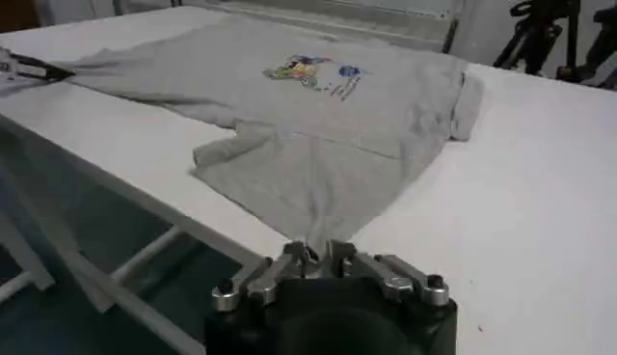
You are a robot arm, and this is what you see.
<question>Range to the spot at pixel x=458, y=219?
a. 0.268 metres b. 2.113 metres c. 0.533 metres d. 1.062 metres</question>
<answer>a</answer>
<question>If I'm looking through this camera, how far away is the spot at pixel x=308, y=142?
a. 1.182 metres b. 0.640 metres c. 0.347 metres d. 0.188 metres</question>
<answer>c</answer>
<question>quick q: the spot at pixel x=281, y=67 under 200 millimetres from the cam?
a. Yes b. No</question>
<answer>b</answer>
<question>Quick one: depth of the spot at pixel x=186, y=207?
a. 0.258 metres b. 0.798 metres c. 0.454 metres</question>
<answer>a</answer>
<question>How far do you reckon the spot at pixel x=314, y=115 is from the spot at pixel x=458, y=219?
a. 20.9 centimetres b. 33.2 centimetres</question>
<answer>a</answer>
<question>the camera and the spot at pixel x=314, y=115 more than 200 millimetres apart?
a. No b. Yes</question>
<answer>b</answer>
